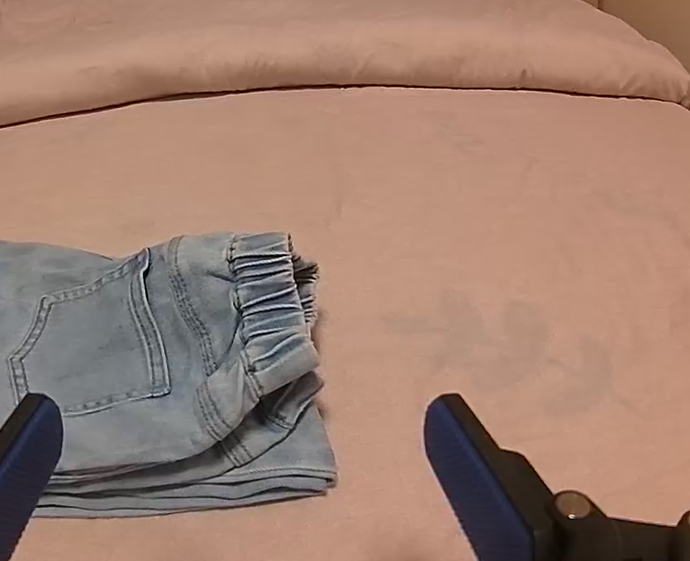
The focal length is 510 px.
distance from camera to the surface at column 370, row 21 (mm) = 620
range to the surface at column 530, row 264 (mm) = 364
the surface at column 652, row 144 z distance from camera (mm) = 541
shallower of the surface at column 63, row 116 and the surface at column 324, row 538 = surface at column 324, row 538
